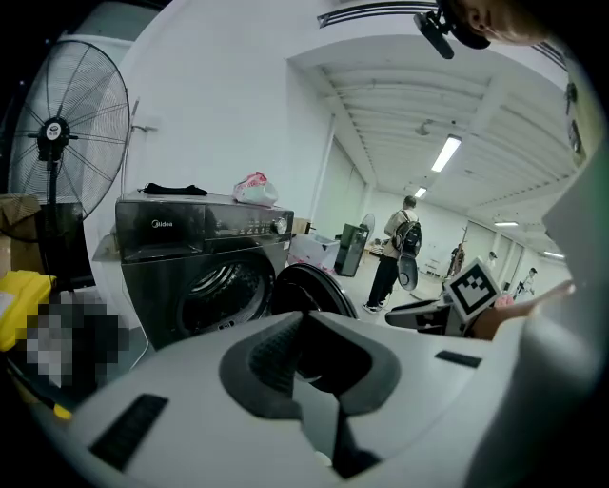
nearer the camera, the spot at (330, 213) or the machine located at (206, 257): machine located at (206, 257)
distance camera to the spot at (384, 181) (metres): 4.48
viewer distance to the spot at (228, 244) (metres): 0.39
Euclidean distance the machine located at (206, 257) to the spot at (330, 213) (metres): 2.76
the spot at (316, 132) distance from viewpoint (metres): 1.65
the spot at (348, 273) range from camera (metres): 2.78
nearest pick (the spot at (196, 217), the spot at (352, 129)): spot at (196, 217)
